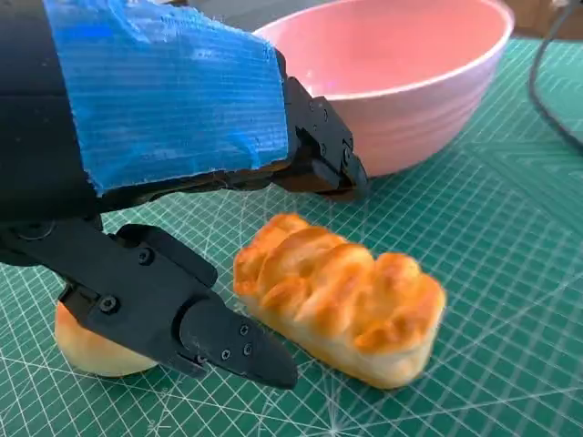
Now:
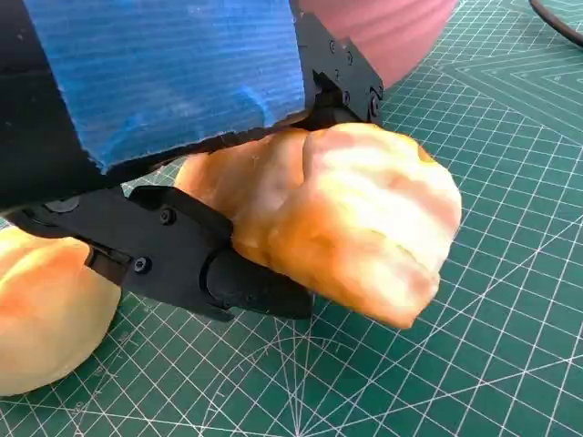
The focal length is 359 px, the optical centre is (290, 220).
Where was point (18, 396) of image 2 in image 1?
[116, 378]
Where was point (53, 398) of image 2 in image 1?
[144, 382]
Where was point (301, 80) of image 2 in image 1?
moved
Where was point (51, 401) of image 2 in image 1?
[142, 385]
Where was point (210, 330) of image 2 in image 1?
hidden
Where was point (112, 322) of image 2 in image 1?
hidden
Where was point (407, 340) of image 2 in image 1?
hidden
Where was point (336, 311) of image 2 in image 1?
hidden
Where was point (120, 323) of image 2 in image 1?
hidden
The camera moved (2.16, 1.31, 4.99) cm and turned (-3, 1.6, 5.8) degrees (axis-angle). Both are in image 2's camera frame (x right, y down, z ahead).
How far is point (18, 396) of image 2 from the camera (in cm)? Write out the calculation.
Match in image 1: (116, 378)
Lens distortion: small
Corrected for the turn = (116, 378) rotated by (3, -1.6, -5.8) degrees = (123, 375)
Disparity in x = 123 - 18 = 105 px
Pixels from centre = 123 - 290 = -167 px
Depth = (focal length * move right - pixels from centre * move ahead) / disparity = (359 * 2.16 - (-167) * 4.99) / 105 = (775.44 - (-833.33)) / 105 = 1608.77 / 105 = 15.3 cm
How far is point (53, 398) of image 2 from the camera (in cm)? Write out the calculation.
Match in image 1: (144, 382)
Lens distortion: small
Corrected for the turn = (144, 382) rotated by (3, -1.6, -5.8) degrees = (152, 376)
Disparity in x = 152 - 53 = 99 px
Pixels from centre = 152 - 290 = -138 px
Depth = (focal length * move right - pixels from centre * move ahead) / disparity = (359 * 2.16 - (-138) * 4.99) / 99 = (775.44 - (-688.62)) / 99 = 1464.06 / 99 = 14.8 cm
